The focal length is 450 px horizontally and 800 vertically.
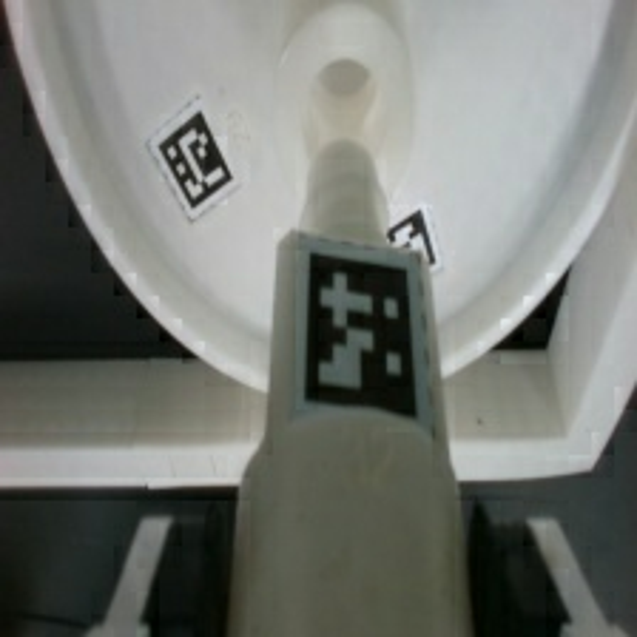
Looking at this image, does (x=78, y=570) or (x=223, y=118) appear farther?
(x=78, y=570)

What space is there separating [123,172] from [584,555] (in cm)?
33.6

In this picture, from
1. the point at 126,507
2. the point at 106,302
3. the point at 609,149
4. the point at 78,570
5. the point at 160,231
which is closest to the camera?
the point at 609,149

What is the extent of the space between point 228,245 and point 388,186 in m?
0.078

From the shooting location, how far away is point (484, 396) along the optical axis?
0.730 feet

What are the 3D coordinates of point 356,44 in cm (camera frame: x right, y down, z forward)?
(1.0, -4.3, 12.7)

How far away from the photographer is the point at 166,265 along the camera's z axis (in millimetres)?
195

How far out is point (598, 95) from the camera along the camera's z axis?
0.162 meters

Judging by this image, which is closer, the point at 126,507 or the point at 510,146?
the point at 510,146

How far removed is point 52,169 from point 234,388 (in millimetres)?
98

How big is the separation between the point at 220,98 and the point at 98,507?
0.703 ft

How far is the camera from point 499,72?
16.1 cm

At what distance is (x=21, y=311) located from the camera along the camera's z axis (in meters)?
0.218

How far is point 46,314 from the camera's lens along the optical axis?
0.717 feet

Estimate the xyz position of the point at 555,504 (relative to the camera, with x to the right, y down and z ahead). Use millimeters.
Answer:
(153, 71, 296)

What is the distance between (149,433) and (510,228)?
17.8cm

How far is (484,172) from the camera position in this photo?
180 mm

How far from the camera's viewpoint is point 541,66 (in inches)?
6.29

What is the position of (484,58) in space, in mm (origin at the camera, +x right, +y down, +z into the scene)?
(57, -50, 159)

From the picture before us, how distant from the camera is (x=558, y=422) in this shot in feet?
0.706

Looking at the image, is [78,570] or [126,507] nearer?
[126,507]

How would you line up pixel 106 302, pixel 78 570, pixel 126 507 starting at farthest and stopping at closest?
pixel 78 570 > pixel 126 507 > pixel 106 302

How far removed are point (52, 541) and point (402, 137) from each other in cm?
31.1
